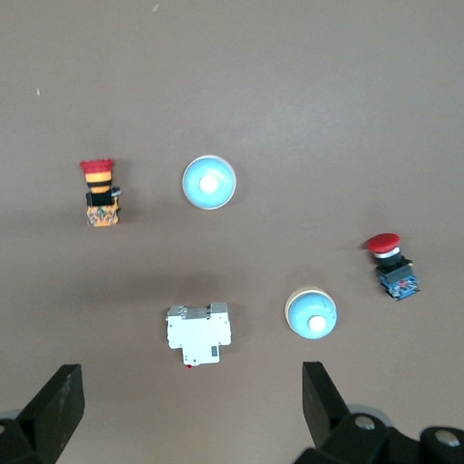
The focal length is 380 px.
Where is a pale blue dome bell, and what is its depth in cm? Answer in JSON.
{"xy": [209, 179], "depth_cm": 42.2}
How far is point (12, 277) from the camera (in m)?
0.480
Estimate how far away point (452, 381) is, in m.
0.508
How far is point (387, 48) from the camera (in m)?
0.426
